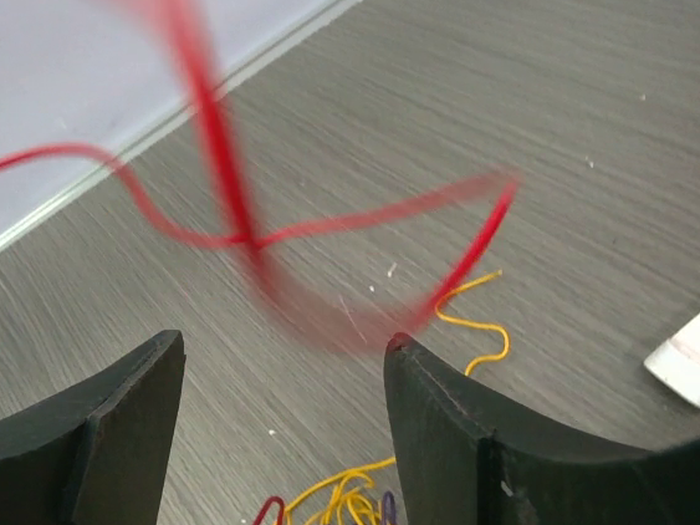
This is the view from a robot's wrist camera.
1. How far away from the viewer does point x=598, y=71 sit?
0.409 metres
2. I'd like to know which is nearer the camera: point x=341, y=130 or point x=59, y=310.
Point x=59, y=310
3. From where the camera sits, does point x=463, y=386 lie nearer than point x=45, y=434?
No
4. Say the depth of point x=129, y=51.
0.487 metres
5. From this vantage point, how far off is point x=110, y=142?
0.515 metres
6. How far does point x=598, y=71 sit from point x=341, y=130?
0.188 metres
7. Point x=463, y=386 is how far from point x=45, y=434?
0.073 metres
